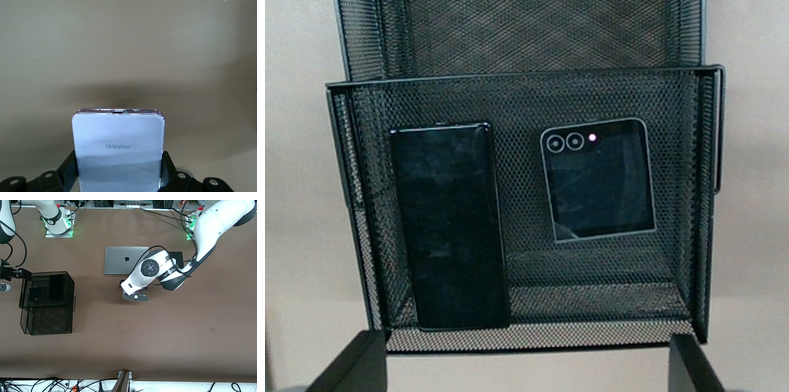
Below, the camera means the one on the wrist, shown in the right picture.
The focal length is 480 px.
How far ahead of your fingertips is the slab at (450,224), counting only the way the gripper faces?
175 mm
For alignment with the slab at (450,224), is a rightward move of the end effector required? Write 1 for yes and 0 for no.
0
